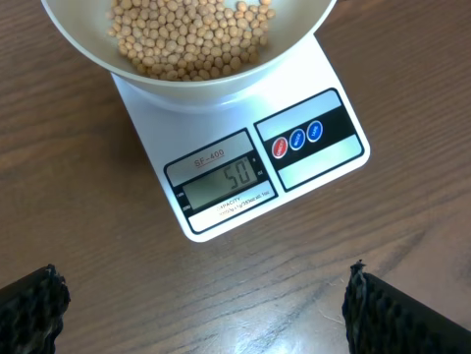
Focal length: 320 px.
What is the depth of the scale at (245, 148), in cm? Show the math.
Physical span ≈ 15.0 cm
Opposite edges: (151, 162), (336, 77)
Apparent span = sqrt((336 - 151)^2 + (162 - 77)^2) = 204 px
Depth = focal length * physical span / apparent span = 320 * 15.0 / 204 = 23.5 cm
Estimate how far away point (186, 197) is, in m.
0.230
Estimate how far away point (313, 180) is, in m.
0.233
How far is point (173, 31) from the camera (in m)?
0.217
